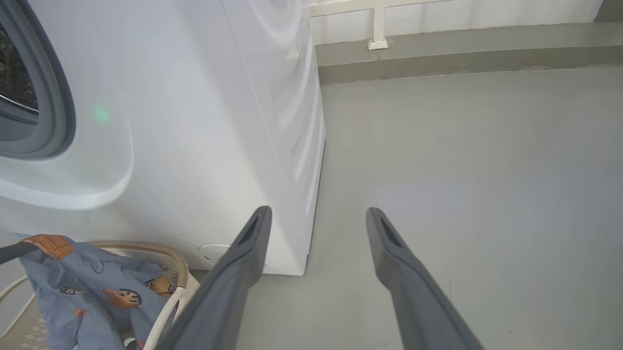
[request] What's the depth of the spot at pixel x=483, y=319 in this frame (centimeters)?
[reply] about 29.0 cm
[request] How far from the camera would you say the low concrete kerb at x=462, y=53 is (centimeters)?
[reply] about 65.5 cm
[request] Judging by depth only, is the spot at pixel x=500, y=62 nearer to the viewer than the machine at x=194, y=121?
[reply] no
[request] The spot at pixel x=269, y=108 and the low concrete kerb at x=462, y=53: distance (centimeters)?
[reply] about 69.0 cm
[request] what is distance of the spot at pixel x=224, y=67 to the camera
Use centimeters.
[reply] about 14.8 cm
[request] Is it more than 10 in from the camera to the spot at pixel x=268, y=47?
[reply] no
